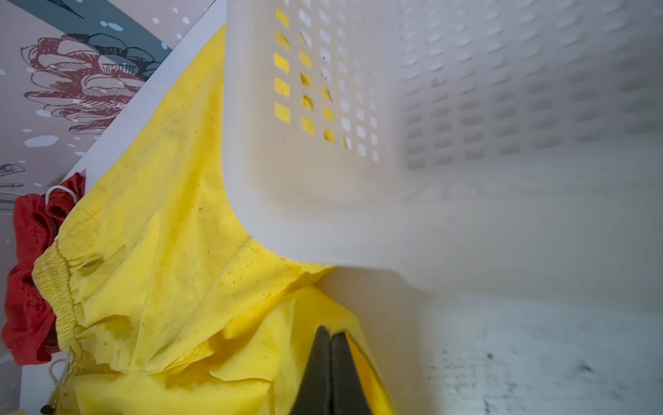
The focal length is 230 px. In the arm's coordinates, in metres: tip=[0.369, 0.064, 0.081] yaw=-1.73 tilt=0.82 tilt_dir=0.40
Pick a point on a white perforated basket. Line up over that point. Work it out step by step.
White perforated basket: at (443, 140)
Spot straight below the gripper: (380, 304)
Offset right in the picture ≈ 0.047 m
Offset up in the picture ≈ 0.097 m
Picture right, in the arm's axes = (cos(yaw), sin(yaw)) = (cos(-1.73), sin(-1.73)) = (-0.159, -0.987)
Picture up, in the arm's axes = (-sin(yaw), cos(yaw)) = (0.987, -0.159)
Move = offset right × picture right + offset up × picture up = 0.047 × (-0.159, -0.987) + 0.097 × (0.987, -0.159) = (0.088, -0.062) m
Goal = tip + move = (0.369, 0.064) + (0.088, -0.062) = (0.457, 0.002) m
Distance to move = √(0.088² + (-0.062)²) = 0.108 m
Already lined up (within 0.02 m)? 0.108 ≥ 0.02, so no
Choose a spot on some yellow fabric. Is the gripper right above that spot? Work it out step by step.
Yellow fabric: at (157, 336)
Spot straight below the gripper: (380, 304)
Offset right in the picture ≈ -0.212 m
Offset up in the picture ≈ -0.040 m
Picture right, in the arm's axes = (cos(yaw), sin(yaw)) = (cos(-1.73), sin(-1.73)) = (-0.159, -0.987)
Picture up, in the arm's axes = (-sin(yaw), cos(yaw)) = (0.987, -0.159)
Move = offset right × picture right + offset up × picture up = -0.212 × (-0.159, -0.987) + (-0.040) × (0.987, -0.159) = (-0.006, 0.216) m
Goal = tip + move = (0.369, 0.064) + (-0.006, 0.216) = (0.363, 0.280) m
Distance to move = √((-0.006)² + 0.216²) = 0.216 m
Lined up (within 0.02 m)? 0.216 ≥ 0.02, so no
